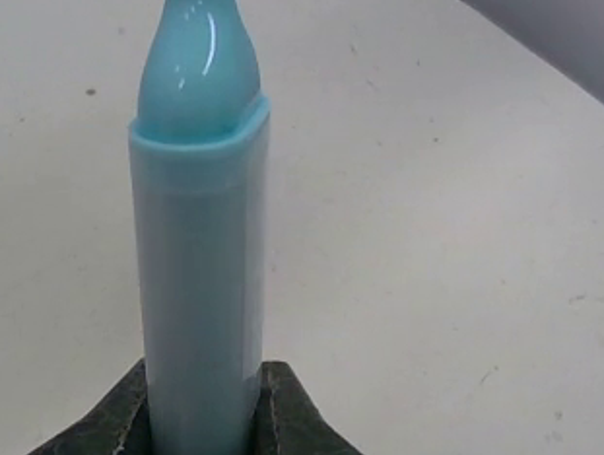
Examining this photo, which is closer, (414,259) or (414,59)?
(414,259)

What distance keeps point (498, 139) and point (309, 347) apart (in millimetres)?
283

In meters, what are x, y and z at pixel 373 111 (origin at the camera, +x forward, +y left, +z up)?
(0.616, -0.055, 0.090)

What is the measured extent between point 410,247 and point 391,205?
38mm

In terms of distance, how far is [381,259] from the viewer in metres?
0.520

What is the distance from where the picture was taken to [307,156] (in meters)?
0.560

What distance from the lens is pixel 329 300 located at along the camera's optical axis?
0.484m

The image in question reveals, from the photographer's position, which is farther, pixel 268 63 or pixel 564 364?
pixel 268 63

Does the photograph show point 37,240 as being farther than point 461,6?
No

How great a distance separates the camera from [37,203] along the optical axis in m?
0.458

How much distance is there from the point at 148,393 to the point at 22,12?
51.7 centimetres

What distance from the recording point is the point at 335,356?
0.459 metres

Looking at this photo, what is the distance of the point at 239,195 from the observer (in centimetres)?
9.1

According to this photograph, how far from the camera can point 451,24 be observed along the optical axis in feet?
2.397

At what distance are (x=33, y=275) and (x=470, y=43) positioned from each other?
0.468m

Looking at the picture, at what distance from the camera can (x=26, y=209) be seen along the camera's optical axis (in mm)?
452

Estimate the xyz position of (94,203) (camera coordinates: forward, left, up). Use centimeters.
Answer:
(47.1, 13.0, 1.5)

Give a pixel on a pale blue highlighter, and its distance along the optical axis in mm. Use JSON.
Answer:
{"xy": [199, 245], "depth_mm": 91}
